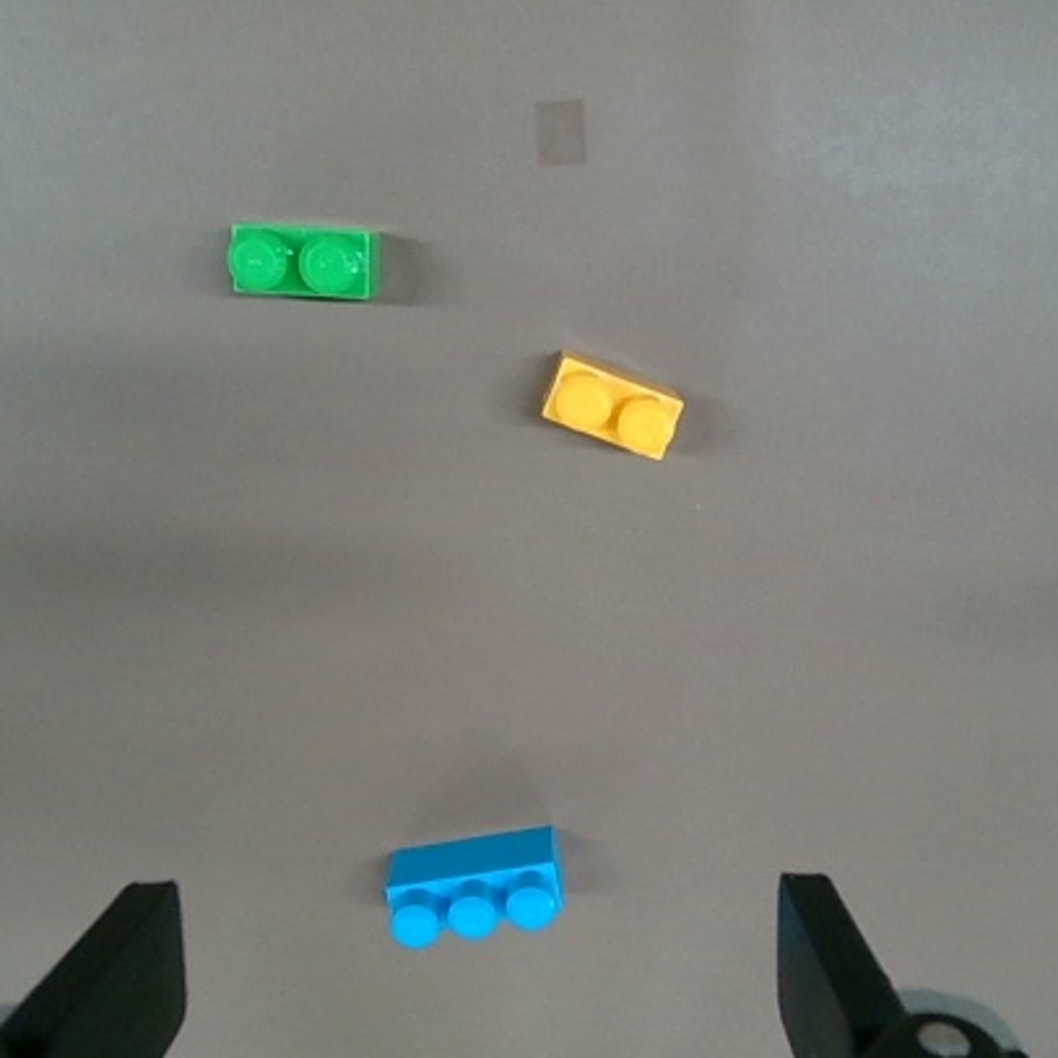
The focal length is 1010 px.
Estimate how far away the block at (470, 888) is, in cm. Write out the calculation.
Real span ≈ 9.5 cm
Edges: (387, 903), (559, 874)
Span in the image = √((559 − 387)² + (903 − 874)²) = 174 px
Depth = focal length × real span ÷ span in the image = 1010 × 9.5 ÷ 174 = 55.1 cm
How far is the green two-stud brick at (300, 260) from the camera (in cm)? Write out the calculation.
Real span ≈ 6.6 cm
Edges: (229, 257), (377, 265)
Span in the image = √((377 − 229)² + (265 − 257)²) = 148 px
Depth = focal length × real span ÷ span in the image = 1010 × 6.6 ÷ 148 = 45.0 cm
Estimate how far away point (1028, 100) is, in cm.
48.9
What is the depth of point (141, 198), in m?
0.491
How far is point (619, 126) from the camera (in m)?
0.487
